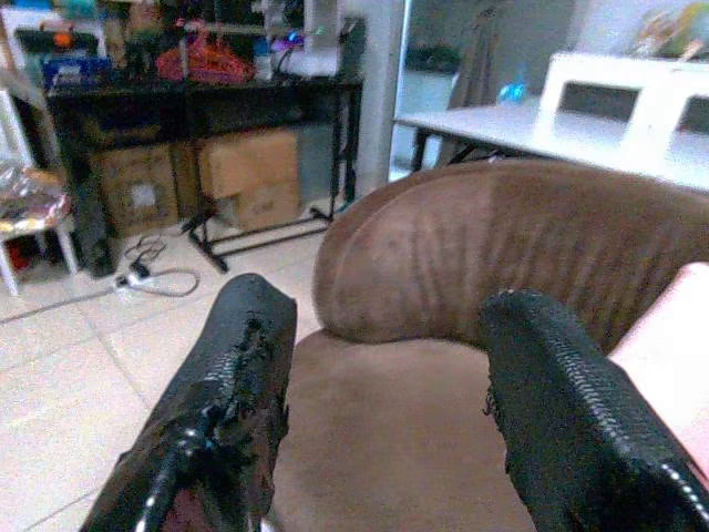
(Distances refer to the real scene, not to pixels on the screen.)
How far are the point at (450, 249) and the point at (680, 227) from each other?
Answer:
I'd say 0.365 meters.
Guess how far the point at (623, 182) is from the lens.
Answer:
About 0.785 meters.
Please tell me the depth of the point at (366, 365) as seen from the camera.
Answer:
Maybe 0.812 meters.
